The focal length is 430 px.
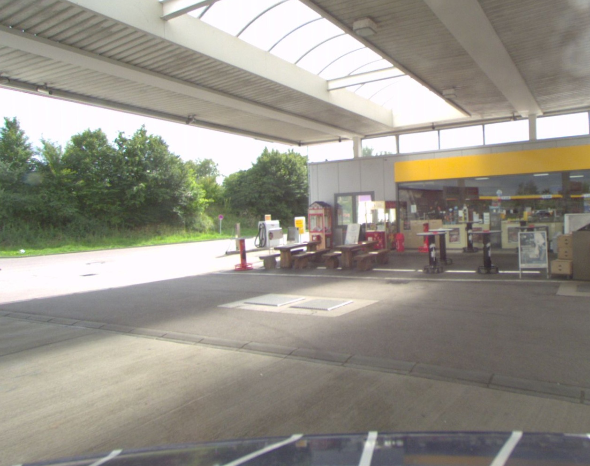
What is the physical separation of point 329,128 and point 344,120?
1.01 meters

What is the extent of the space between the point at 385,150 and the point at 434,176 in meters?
49.8

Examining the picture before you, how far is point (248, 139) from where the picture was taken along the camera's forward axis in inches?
706

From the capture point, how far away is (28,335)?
8002 millimetres

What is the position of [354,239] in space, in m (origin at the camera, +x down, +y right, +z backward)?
(0.26, 2.53, -17.32)

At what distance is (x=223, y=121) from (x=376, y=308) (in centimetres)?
965

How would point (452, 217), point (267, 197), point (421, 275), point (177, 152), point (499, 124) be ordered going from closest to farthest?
point (421, 275), point (499, 124), point (452, 217), point (177, 152), point (267, 197)

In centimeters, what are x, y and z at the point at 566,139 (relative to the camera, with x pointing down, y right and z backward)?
(-312, 908, -1283)

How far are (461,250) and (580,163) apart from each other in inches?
203

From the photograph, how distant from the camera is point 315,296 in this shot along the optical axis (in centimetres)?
974

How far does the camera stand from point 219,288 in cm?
1220

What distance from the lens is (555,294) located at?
26.0 feet

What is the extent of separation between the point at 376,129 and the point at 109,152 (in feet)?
74.5

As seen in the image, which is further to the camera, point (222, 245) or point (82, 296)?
point (222, 245)

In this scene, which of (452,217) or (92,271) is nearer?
(452,217)

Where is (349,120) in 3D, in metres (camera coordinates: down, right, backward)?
(-3.93, 1.97, -14.74)

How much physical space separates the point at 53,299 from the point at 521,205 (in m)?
22.4

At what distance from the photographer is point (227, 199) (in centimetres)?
4208

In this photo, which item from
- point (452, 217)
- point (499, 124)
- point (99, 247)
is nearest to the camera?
point (499, 124)

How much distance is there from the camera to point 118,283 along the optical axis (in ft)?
49.2

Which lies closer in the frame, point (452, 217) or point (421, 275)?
point (421, 275)

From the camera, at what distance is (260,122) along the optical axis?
15.0 metres

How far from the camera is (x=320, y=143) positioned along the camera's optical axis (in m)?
19.6
